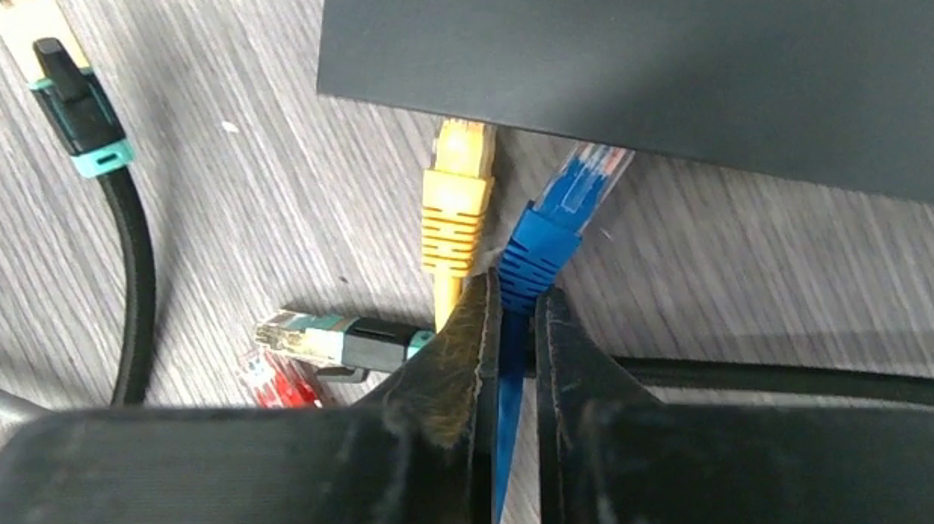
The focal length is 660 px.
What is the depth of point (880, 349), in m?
0.14
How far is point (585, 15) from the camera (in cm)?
11.7
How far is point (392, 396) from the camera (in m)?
0.08
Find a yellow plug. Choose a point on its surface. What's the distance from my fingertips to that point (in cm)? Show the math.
Where the fingertips would meet: at (522, 296), depth ~ 14.9 cm
Yellow plug: at (458, 178), depth ~ 13.5 cm
Ahead = object depth - fingertip depth = 13.5 - 14.9 = -1.4 cm
Right of the fingertips ~ -1.3 cm
Down from the fingertips ~ -2.6 cm
Straight-line distance = sqrt(ahead**2 + right**2 + down**2) = sqrt((-1.4)**2 + (-1.3)**2 + (-2.6)**2) = 3.2 cm
